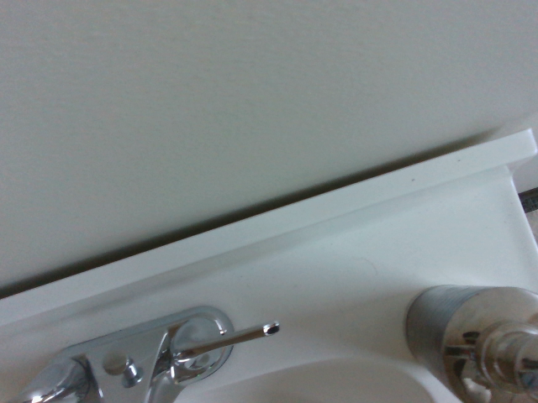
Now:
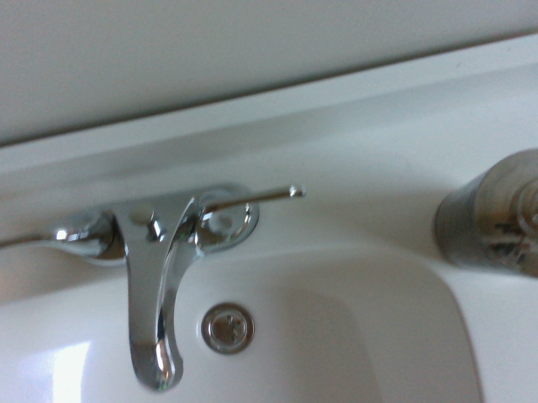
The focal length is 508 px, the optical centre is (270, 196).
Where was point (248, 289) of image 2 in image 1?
out of view
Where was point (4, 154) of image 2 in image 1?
out of view
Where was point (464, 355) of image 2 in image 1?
out of view
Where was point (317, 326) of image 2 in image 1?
out of view
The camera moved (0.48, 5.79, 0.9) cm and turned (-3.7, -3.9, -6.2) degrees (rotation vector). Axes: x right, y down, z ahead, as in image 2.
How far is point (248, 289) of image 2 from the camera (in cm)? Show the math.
Match in image 1: out of view, so can't triangulate
Depth by eye ≈ 36.9 cm
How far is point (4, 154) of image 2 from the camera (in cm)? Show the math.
Match in image 1: out of view, so can't triangulate
Depth by eye ≈ 32.2 cm
